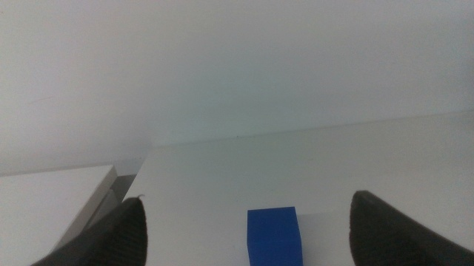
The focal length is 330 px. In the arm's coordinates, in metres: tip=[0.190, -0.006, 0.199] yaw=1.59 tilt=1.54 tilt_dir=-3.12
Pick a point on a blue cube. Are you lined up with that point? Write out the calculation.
Blue cube: at (273, 236)
Going straight down, the gripper lands: below the picture
Gap right in the picture ≈ 0.014 m
Gap up in the picture ≈ 0.154 m
Picture right, in the arm's axes = (cos(yaw), sin(yaw)) = (cos(1.59), sin(1.59)) = (-0.019, 1.000)
Picture up, in the arm's axes = (-sin(yaw), cos(yaw)) = (-1.000, -0.019)
Move = gap right × picture right + gap up × picture up = 0.014 × (-0.019, 1.000) + 0.154 × (-1.000, -0.019) = (-0.154, 0.011) m
Goal = tip + move = (0.190, -0.006) + (-0.154, 0.011) = (0.036, 0.005) m
Length of the move = √((-0.154)² + 0.011²) = 0.154 m
Lined up (within 0.02 m)? 0.154 ≥ 0.02, so no
